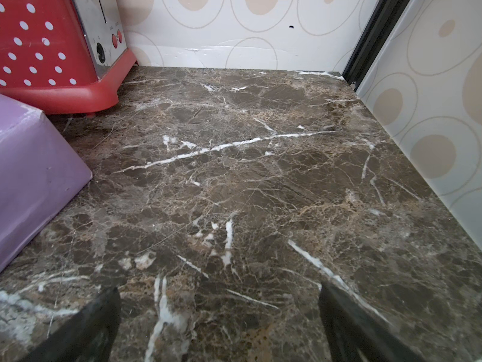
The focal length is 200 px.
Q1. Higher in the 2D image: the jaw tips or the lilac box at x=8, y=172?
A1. the lilac box at x=8, y=172

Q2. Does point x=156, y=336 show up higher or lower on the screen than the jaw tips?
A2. lower

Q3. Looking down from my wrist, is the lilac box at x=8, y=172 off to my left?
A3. yep

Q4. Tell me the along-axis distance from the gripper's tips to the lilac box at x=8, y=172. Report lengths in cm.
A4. 6.0

